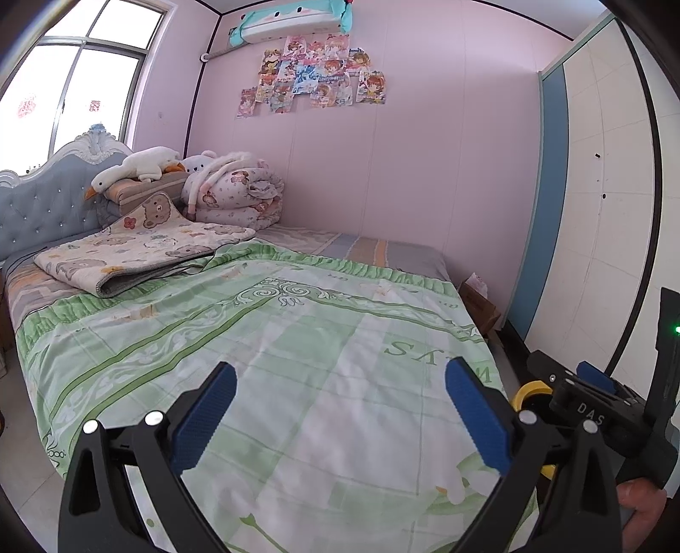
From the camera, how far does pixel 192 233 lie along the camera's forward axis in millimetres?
1084

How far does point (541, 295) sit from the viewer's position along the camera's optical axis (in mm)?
1212

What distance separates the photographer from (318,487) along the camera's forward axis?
202 millimetres

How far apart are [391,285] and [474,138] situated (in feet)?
4.45

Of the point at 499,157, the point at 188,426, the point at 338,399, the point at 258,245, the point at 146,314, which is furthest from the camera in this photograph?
the point at 499,157

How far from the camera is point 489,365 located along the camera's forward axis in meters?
0.46

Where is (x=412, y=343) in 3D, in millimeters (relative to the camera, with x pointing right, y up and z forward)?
(145, -108, 504)

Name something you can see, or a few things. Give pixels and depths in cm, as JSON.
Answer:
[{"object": "rolled quilt", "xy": [237, 195], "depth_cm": 135.2}, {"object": "folded bear blanket", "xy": [136, 250], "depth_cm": 76.9}, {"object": "plush goose", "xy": [136, 168], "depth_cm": 115.4}, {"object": "green floral bedspread", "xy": [306, 361], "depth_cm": 41.3}]

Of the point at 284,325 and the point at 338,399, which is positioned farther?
the point at 284,325

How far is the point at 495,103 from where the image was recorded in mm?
1229

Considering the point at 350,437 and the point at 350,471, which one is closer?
the point at 350,471

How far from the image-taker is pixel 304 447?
0.821ft

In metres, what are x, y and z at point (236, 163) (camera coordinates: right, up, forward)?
(-0.649, 0.782, 1.397)

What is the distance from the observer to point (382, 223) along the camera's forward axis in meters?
1.75

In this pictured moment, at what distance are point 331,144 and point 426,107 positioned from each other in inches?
28.71

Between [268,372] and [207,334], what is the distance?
0.15m

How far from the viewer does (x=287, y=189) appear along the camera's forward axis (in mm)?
1844

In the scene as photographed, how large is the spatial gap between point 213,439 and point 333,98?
2023mm
